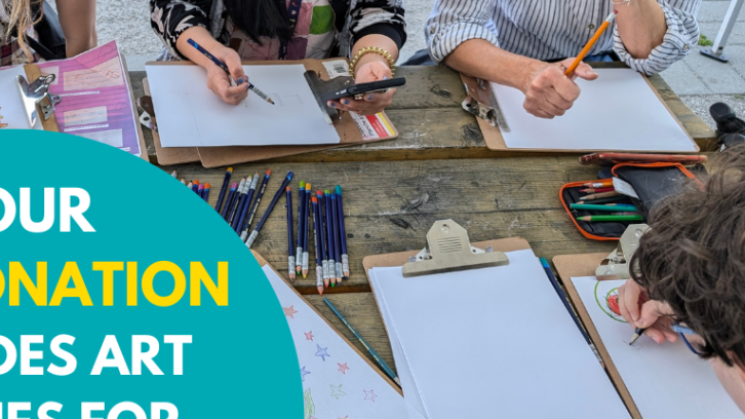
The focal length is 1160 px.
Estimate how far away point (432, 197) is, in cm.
141.3
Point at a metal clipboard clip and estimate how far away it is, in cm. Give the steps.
Location: (451, 253)
Endpoints: (402, 267), (503, 253)
Span in pixels = sqrt((503 - 402)^2 + (267 - 253)^2) = 102 px
Actual span ≈ 11.6 cm
Distance = focal length * actual span / span in pixels = 1160 * 11.6 / 102 = 131.9 cm
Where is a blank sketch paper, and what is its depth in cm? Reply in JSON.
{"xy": [504, 372], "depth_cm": 121.7}
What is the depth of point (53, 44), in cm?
194.0
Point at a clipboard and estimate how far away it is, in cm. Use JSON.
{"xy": [581, 269], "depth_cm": 132.2}
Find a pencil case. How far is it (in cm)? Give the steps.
Location: (629, 192)
Endpoints: (571, 218), (685, 168)
Span in pixels = sqrt((685 - 571)^2 + (218 - 168)^2) = 124 px
Actual span ≈ 15.2 cm
Distance = focal length * actual span / span in pixels = 1160 * 15.2 / 124 = 142.2 cm
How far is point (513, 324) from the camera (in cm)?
125.9
